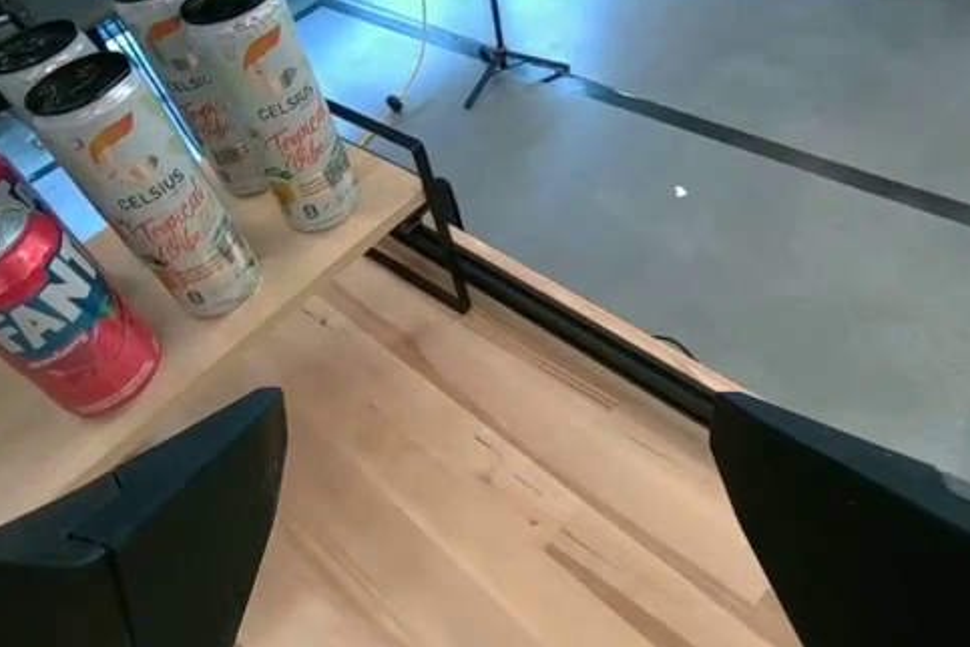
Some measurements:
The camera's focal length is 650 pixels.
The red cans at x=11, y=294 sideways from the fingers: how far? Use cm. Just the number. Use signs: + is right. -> -21.8
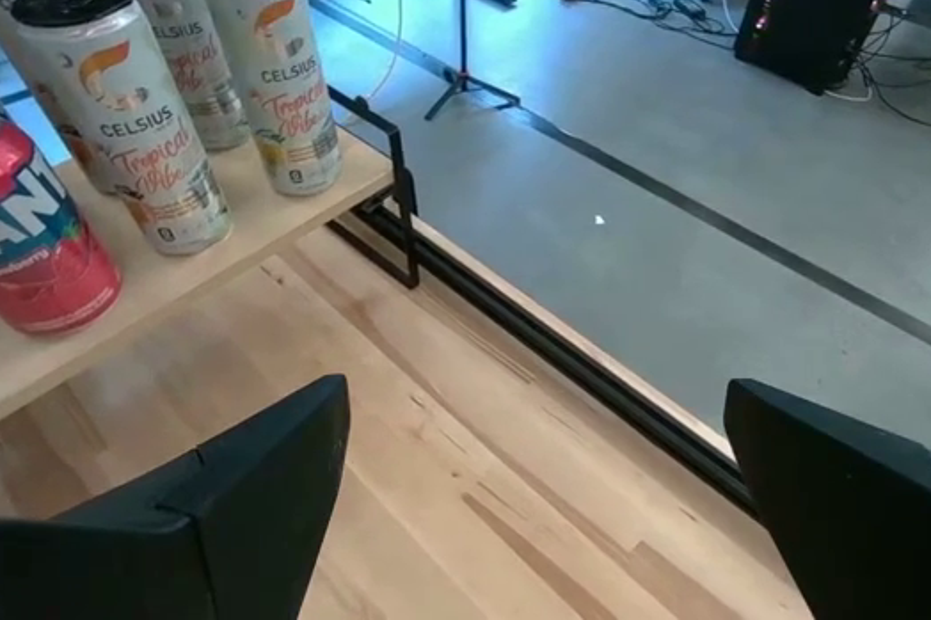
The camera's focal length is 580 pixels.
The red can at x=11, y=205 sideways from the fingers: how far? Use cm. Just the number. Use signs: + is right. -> -24.5
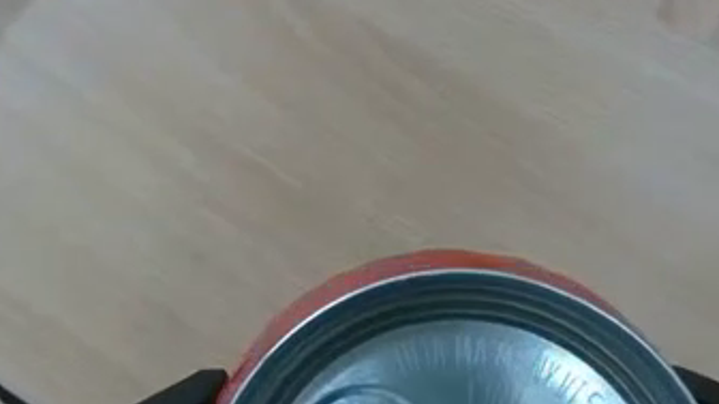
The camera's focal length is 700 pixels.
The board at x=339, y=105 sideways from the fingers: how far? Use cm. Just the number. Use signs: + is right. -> -2.4
